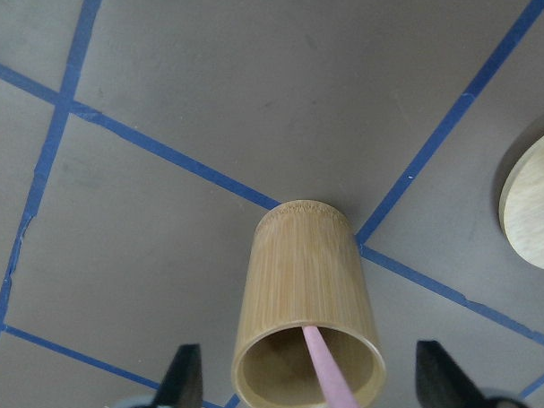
The spot at pixel 182,227 and the spot at pixel 161,17: which of them is farther from the lens? Answer: the spot at pixel 182,227
The spot at pixel 401,270 and the spot at pixel 382,82: which of them is farther from the lens? Answer: the spot at pixel 401,270
Based on this photo, what's the distance between the spot at pixel 137,119 and the spot at pixel 382,82? Report lengths in centimeters. Answer: ~16.7 cm
